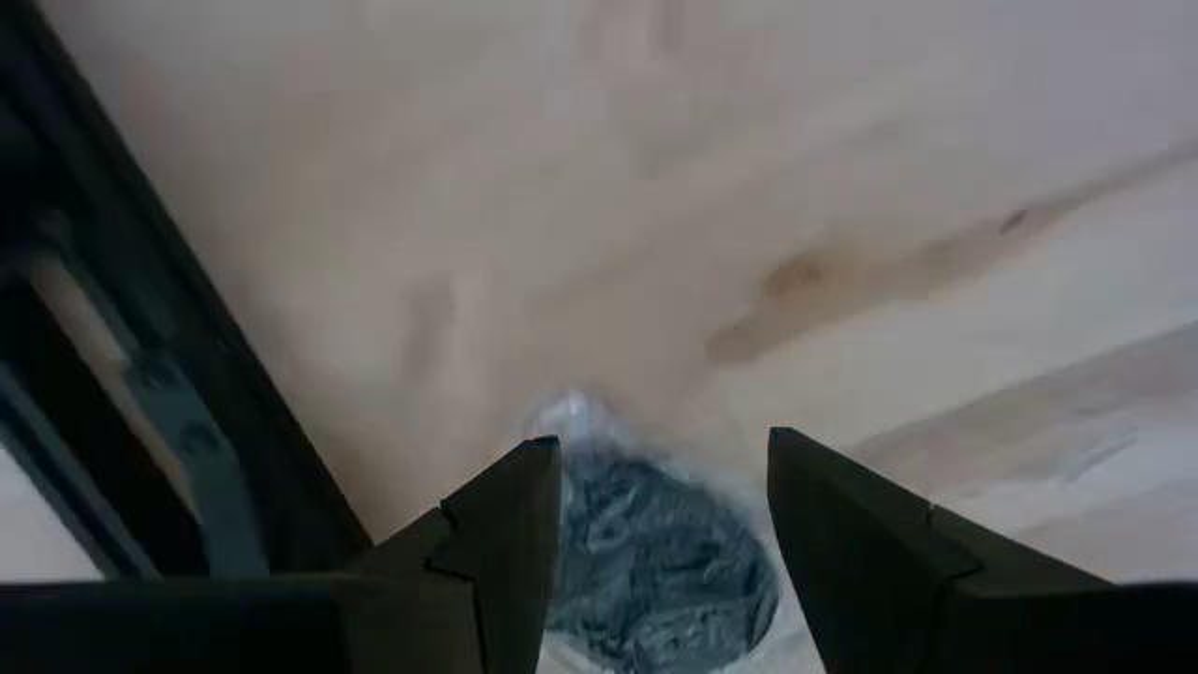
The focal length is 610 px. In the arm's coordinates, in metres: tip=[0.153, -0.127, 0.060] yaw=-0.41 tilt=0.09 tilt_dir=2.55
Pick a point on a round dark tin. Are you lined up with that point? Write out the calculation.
Round dark tin: at (654, 551)
Spot straight below the gripper: (661, 327)
Gap right in the image: about -0.001 m
Gap up in the image: about -0.073 m
Image right, in the arm's axes = (cos(yaw), sin(yaw)) = (cos(-0.41), sin(-0.41)) = (0.917, -0.399)
Image up, in the arm's axes = (-sin(yaw), cos(yaw)) = (0.399, 0.917)
Move = gap right * image right + gap up * image up = -0.001 * (0.917, -0.399) + (-0.073) * (0.399, 0.917) = (-0.030, -0.067) m
New position = tip + move = (0.153, -0.127) + (-0.030, -0.067) = (0.123, -0.194) m
Length of the move = sqrt((-0.030)^2 + (-0.067)^2) = 0.073 m
Lined up (within 0.02 m)? 0.073 >= 0.02, so no
